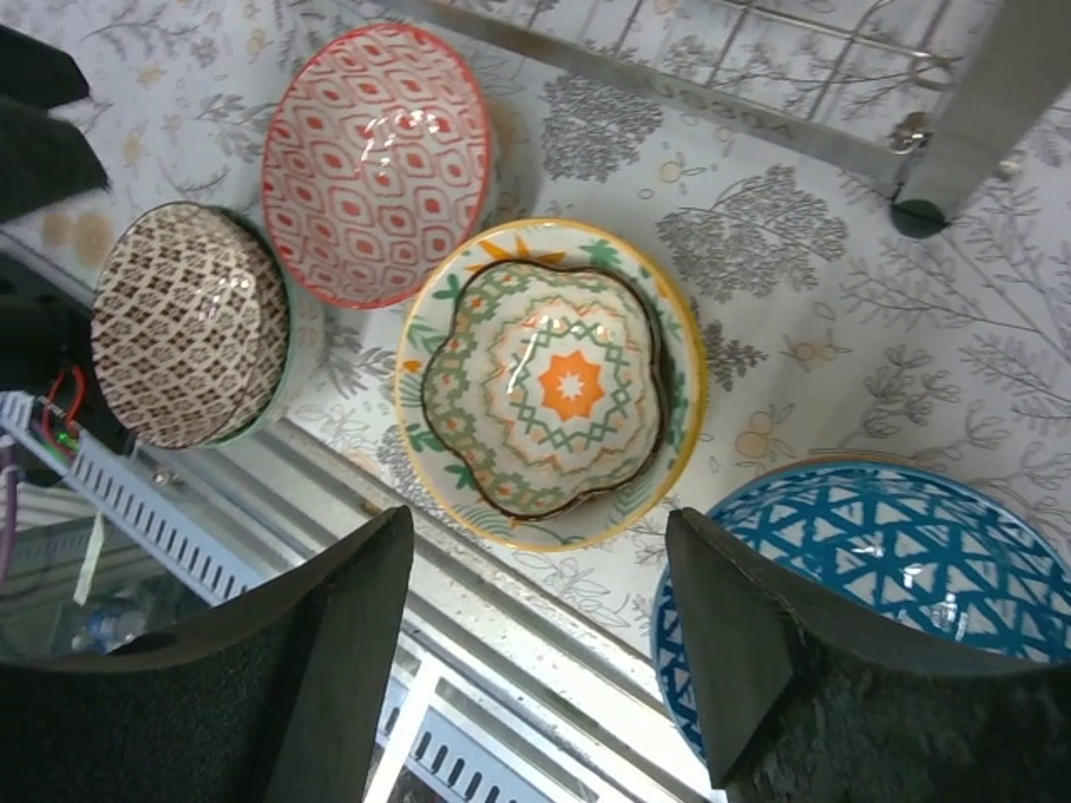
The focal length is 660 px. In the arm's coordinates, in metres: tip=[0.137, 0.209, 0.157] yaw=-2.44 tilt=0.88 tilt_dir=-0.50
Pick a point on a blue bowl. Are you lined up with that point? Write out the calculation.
Blue bowl: pixel (909, 542)
Going straight down, the gripper lands at: (643, 444)
Gap right in the image ~ 0.086 m
Gap up in the image ~ -0.030 m
Image right, in the arm's axes = (cos(yaw), sin(yaw)) = (cos(-2.44), sin(-2.44)) = (-0.764, -0.645)
Image up, in the arm's axes = (-sin(yaw), cos(yaw)) = (0.645, -0.764)
Move = gap right * image right + gap up * image up = 0.086 * (-0.764, -0.645) + (-0.030) * (0.645, -0.764) = (-0.085, -0.033) m
New position = tip + move = (0.137, 0.209) + (-0.085, -0.033) = (0.052, 0.176) m
Distance to move = sqrt((-0.085)**2 + (-0.033)**2) = 0.091 m
Lined up (within 0.02 m)? 0.091 >= 0.02, so no
